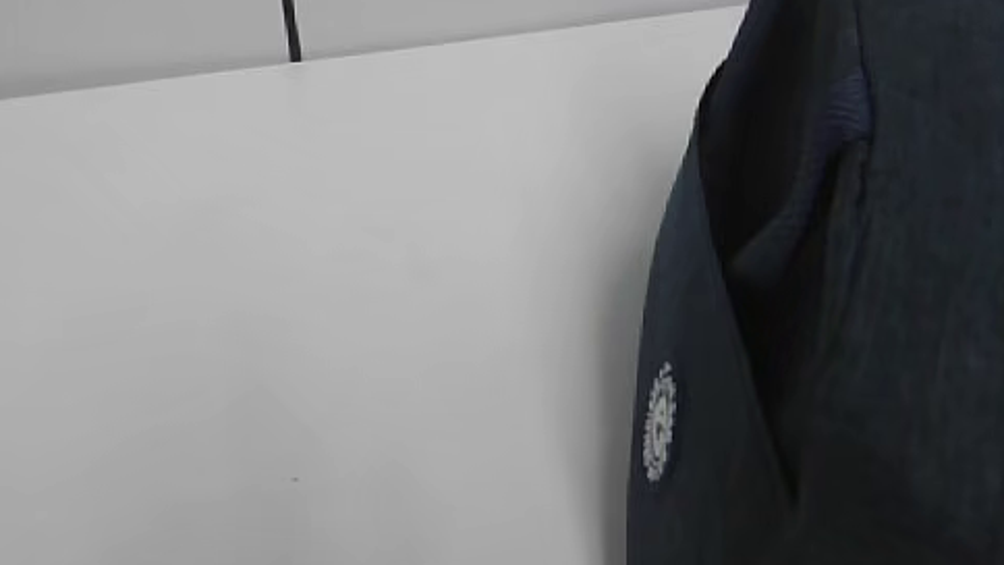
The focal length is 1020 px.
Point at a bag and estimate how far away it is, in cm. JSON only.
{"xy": [857, 514], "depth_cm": 20.7}
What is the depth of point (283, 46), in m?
0.534
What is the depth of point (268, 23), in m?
0.522
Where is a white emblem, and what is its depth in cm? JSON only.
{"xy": [660, 418], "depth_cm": 30.3}
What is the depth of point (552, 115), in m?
0.526
